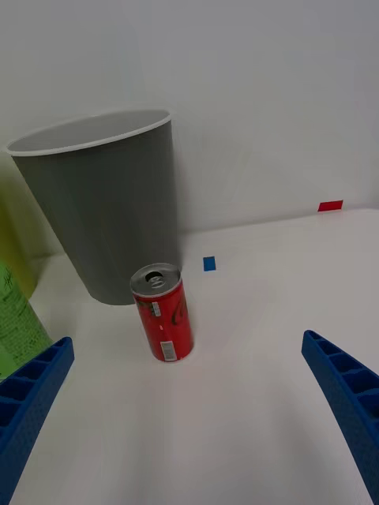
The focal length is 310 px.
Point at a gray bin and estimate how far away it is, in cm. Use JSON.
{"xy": [106, 210], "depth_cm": 34.8}
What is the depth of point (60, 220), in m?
0.364
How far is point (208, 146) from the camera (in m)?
0.493
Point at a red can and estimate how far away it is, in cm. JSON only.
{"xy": [163, 312], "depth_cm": 30.2}
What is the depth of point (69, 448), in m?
0.285
